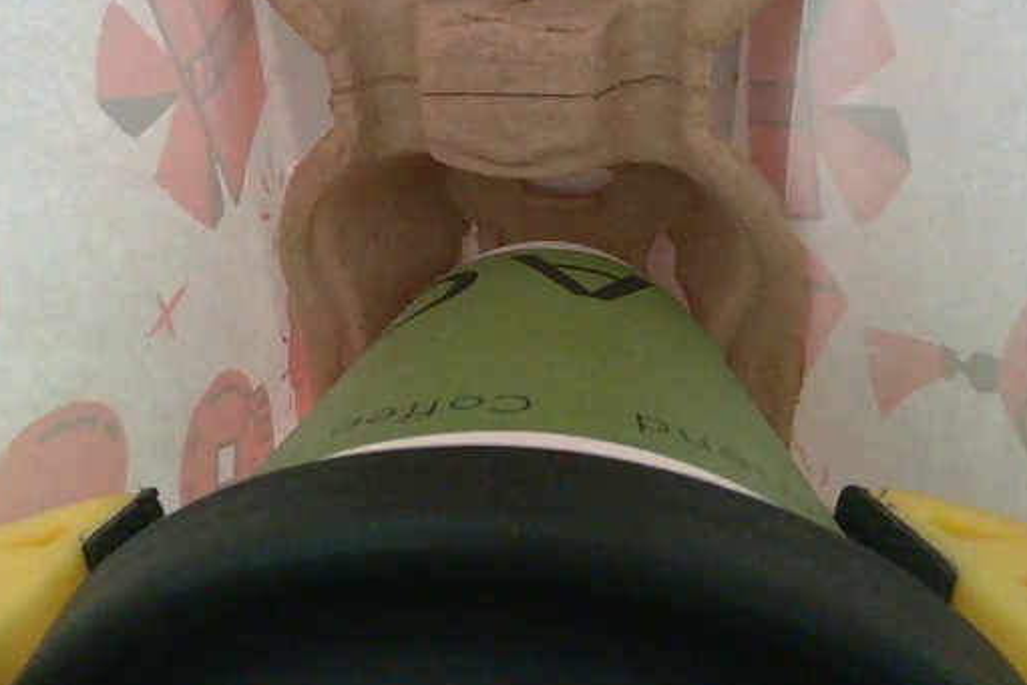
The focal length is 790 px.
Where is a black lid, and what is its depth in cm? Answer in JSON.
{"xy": [465, 579], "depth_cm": 5.1}
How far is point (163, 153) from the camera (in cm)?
13.1
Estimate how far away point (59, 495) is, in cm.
10.7
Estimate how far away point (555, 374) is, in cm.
7.7
